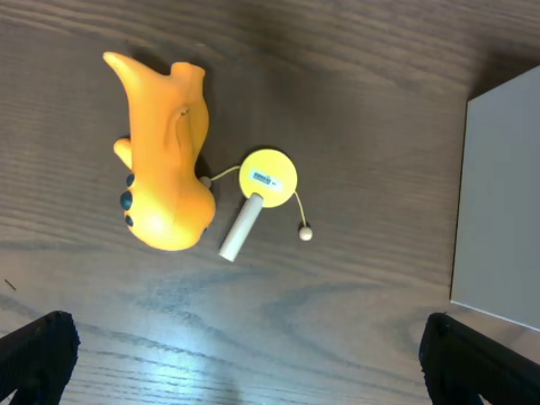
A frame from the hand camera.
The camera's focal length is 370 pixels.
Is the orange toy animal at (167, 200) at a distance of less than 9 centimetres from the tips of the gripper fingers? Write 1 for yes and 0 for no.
0
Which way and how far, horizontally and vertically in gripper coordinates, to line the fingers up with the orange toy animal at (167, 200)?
left 5.2 centimetres and down 3.7 centimetres
